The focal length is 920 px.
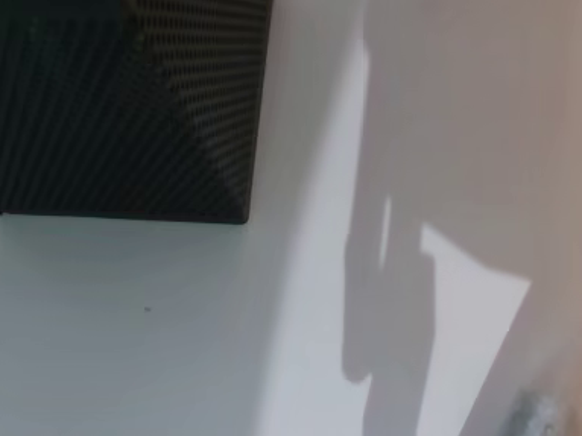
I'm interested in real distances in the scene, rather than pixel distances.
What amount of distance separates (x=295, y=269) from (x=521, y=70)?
0.076m

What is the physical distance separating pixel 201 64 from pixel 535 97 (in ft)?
0.306

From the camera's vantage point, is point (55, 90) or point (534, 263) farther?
point (534, 263)

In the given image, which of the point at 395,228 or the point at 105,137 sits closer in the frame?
the point at 105,137

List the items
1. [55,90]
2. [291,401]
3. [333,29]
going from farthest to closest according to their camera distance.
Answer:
1. [333,29]
2. [291,401]
3. [55,90]

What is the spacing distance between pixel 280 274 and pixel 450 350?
44 mm

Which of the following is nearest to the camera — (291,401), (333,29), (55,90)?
(55,90)

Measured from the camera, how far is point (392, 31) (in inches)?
9.71

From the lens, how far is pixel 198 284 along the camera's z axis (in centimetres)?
23.0

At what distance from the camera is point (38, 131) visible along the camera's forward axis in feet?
0.613

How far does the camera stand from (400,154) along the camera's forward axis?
23.4cm

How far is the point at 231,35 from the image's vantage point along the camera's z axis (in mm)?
208

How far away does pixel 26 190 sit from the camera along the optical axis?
22.3 cm

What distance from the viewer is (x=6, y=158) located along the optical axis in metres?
0.203

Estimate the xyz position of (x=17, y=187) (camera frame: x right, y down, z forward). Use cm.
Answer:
(-6.7, -0.7, 22.2)

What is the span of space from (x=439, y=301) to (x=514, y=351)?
2.0 centimetres

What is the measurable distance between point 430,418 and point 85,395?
8.3 cm

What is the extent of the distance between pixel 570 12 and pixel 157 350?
13.5 cm

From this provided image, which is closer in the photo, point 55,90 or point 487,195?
point 55,90

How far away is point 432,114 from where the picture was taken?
23.7 centimetres

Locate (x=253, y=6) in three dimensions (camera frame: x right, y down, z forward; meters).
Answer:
(-0.009, -0.053, 0.228)

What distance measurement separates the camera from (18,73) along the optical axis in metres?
0.162

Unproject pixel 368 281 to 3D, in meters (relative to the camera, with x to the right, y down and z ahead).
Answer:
(0.019, 0.015, 0.224)
